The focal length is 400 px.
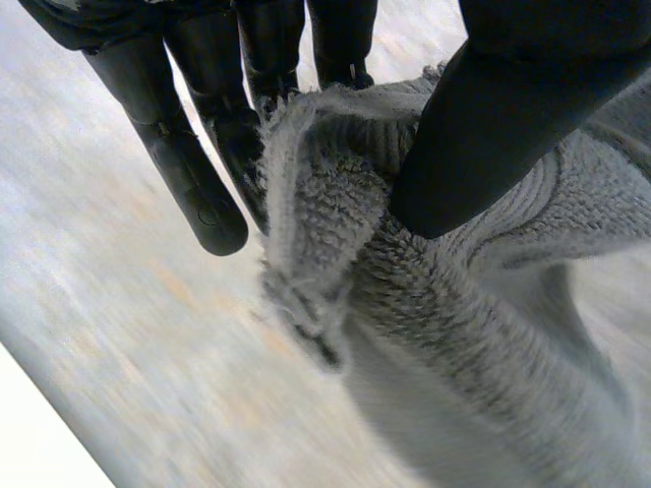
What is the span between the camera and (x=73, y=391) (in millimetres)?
532

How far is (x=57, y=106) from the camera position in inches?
25.32

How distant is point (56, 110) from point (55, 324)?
347 millimetres

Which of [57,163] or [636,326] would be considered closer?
[636,326]

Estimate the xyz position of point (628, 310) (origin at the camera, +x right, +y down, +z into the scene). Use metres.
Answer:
(0.392, 0.082, 0.514)

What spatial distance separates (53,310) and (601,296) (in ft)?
2.462

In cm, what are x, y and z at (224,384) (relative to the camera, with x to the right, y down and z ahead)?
(-13.4, 18.1, 52.3)

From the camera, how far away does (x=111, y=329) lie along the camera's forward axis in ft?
1.805

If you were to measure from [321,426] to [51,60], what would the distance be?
0.727m

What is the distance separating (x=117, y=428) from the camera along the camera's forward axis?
51.8 centimetres

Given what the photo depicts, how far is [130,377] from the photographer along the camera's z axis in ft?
1.748

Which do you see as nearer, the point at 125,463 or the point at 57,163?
the point at 125,463

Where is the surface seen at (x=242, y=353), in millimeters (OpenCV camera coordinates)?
(-112, 141, 532)

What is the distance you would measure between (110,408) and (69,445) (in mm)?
63

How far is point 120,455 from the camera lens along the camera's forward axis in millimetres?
510

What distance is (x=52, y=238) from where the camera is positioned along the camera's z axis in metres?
0.587

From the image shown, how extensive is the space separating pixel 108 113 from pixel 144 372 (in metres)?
0.411

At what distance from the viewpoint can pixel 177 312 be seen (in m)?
0.551

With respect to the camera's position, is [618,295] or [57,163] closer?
[618,295]

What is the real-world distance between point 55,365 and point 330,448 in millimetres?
389

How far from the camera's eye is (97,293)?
564 mm
